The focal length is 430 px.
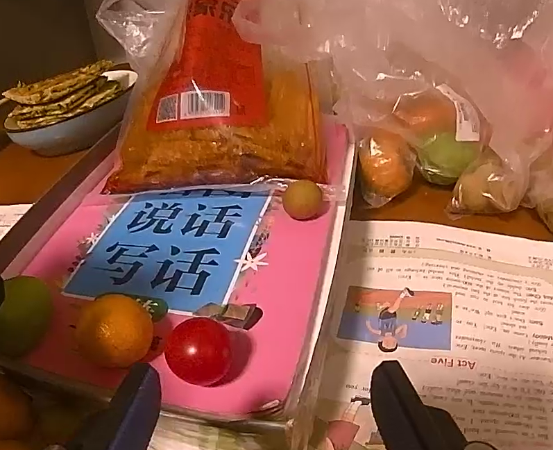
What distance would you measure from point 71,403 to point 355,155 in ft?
0.794

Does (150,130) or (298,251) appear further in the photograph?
(150,130)

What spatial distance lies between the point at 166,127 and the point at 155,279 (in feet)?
0.410

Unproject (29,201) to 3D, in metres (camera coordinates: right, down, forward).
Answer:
(-0.247, -0.027, 0.376)

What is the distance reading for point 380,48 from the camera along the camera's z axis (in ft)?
0.885

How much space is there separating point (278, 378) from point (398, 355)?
2.52 inches

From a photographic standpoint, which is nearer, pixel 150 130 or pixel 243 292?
pixel 243 292

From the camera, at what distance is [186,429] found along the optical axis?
15.5 centimetres

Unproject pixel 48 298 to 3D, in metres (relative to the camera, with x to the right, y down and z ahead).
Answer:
(-0.131, 0.040, 0.217)

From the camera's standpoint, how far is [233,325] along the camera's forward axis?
218 mm

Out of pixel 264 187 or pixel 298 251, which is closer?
pixel 298 251

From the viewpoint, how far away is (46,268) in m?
0.272

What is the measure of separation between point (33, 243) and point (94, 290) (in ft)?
0.267

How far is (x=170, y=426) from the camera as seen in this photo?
156 millimetres

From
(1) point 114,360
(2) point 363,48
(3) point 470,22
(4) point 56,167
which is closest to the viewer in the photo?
(1) point 114,360

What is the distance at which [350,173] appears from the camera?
0.979 ft

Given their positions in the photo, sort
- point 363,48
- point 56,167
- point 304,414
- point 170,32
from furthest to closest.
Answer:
point 56,167 → point 170,32 → point 363,48 → point 304,414

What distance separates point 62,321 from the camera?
0.758ft

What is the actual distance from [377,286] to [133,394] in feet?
0.581

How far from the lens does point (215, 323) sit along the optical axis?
18.6 centimetres

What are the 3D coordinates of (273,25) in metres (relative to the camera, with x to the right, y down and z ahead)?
(-0.002, -0.152, 0.299)

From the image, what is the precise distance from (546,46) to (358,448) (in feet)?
0.759

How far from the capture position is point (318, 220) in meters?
0.284
